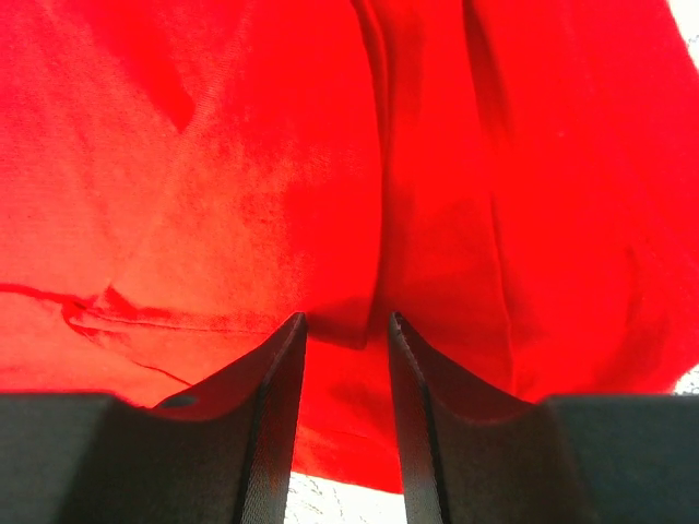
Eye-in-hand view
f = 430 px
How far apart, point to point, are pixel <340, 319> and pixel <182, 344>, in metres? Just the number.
0.079

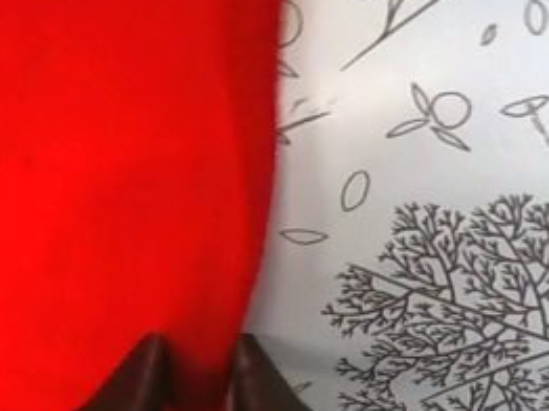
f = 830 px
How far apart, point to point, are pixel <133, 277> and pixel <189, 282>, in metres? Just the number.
0.011

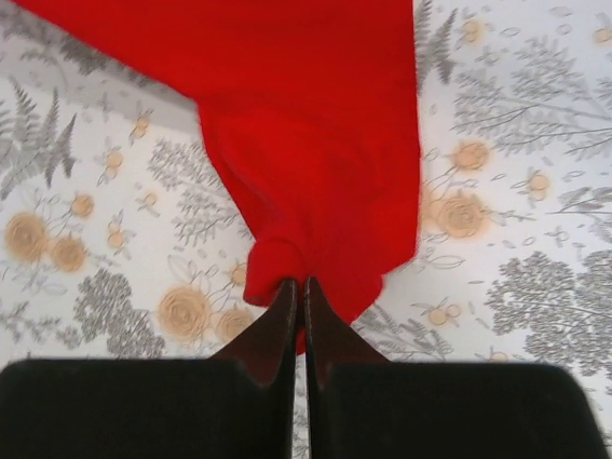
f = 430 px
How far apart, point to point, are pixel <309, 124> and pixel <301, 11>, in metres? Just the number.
0.076

